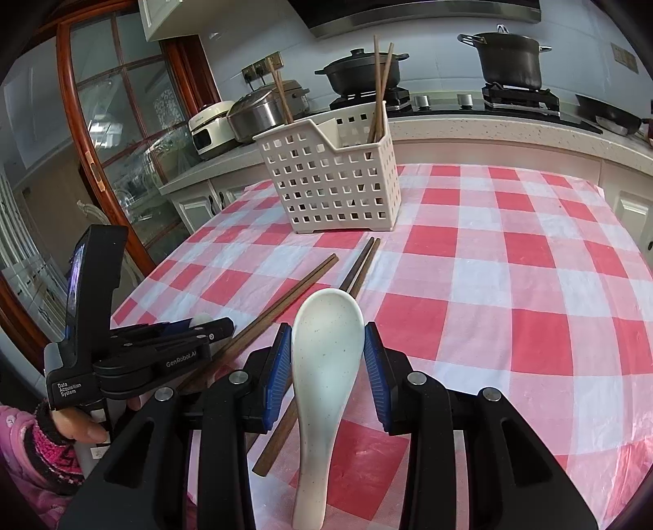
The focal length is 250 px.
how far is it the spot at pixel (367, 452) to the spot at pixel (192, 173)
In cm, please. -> Straight line: 98.5 centimetres.
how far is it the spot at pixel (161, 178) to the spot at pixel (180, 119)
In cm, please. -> Straight line: 39.8 centimetres.
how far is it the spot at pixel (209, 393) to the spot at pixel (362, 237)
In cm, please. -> Straight line: 25.9 centimetres.
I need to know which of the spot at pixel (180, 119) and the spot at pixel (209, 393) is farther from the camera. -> I'd go with the spot at pixel (180, 119).
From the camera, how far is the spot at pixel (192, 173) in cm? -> The depth is 80.0 centimetres.
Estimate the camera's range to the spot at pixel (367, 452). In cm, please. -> Roughly 12.1 centimetres from the viewpoint.
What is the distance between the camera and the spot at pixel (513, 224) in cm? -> 23.8 centimetres, roughly.
